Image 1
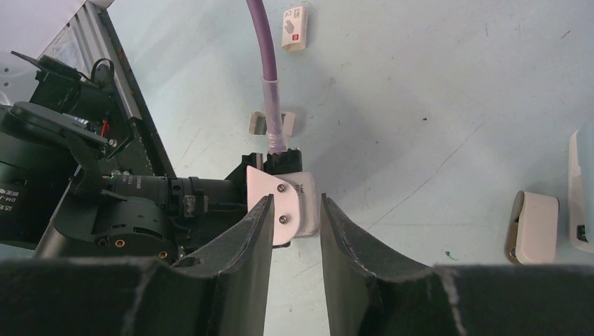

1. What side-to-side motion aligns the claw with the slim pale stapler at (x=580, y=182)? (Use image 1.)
24.6 centimeters to the right
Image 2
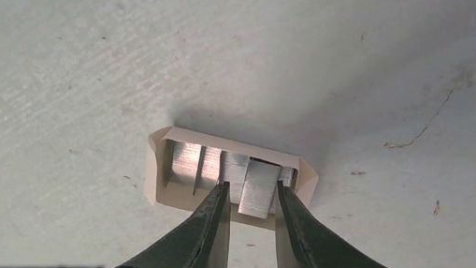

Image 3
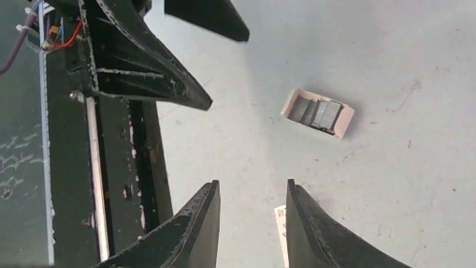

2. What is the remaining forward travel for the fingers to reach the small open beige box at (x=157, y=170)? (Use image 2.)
1.1 centimeters
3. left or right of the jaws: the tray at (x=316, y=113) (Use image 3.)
right
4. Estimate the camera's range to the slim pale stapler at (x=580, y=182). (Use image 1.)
26.0 centimeters
